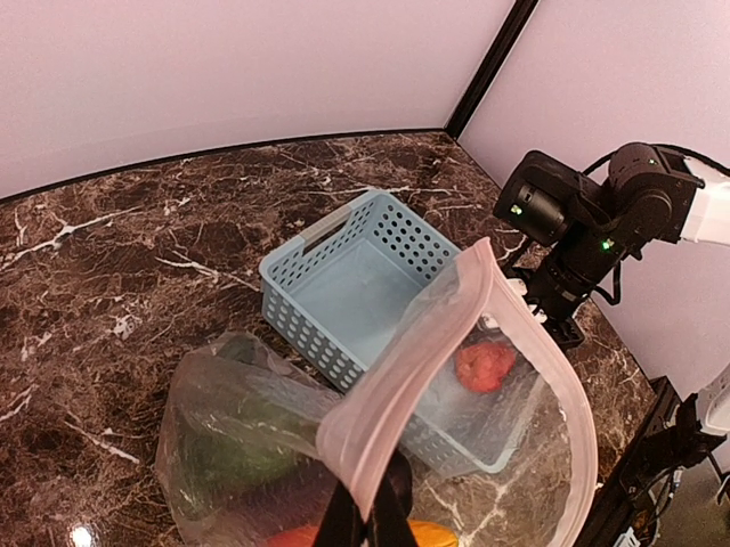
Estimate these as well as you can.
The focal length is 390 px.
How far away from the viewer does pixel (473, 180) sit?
0.733 m.
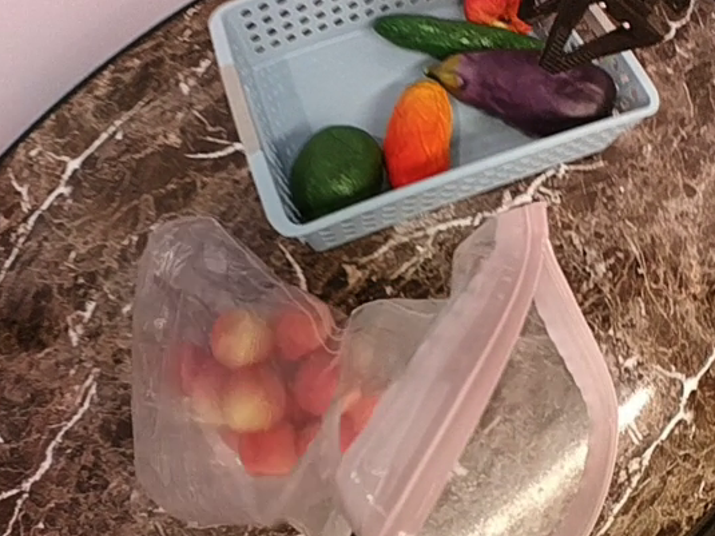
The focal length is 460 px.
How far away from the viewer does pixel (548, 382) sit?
0.317 m.
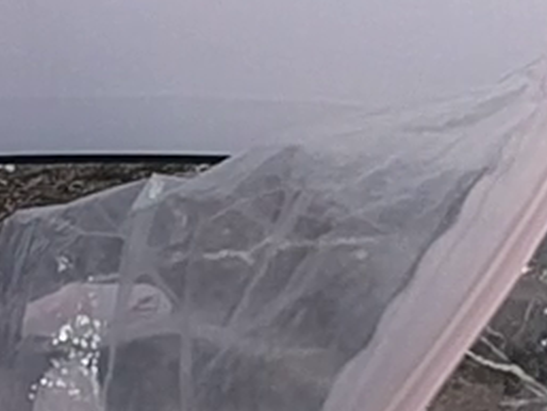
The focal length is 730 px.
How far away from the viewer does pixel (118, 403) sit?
0.328 m.
